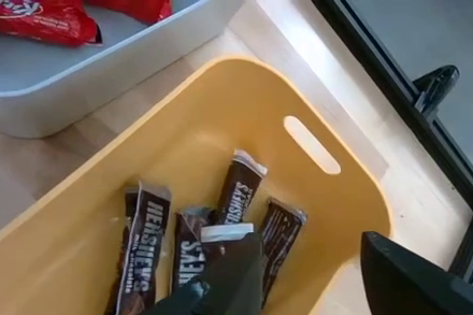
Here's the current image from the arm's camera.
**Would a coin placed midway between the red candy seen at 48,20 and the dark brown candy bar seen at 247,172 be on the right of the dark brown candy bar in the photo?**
no

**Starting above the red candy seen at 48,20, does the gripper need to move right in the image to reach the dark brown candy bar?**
yes

